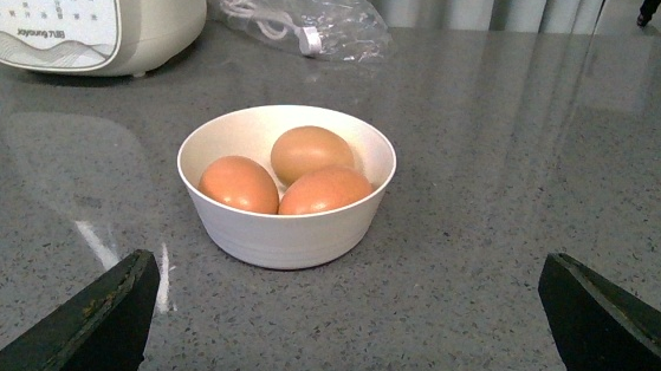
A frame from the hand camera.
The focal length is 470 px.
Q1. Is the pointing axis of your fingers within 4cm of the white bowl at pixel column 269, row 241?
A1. No.

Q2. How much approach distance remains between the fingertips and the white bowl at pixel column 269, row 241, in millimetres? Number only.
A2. 99

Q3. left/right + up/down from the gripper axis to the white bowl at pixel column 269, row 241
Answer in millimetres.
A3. 24 left, 76 down

